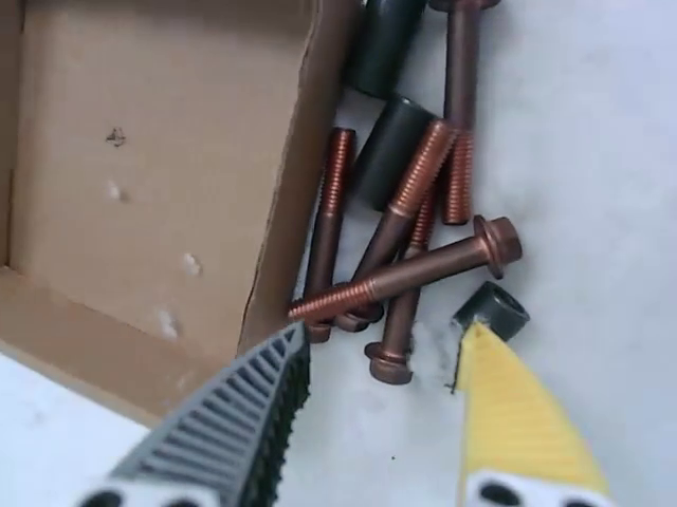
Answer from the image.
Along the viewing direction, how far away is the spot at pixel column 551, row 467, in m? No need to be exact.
0.08

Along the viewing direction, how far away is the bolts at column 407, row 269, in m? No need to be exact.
0.16

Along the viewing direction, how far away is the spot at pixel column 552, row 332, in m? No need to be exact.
0.16

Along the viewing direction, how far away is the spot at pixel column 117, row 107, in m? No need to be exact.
0.20

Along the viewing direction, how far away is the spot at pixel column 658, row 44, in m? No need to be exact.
0.14

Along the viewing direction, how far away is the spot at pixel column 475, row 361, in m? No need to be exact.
0.11

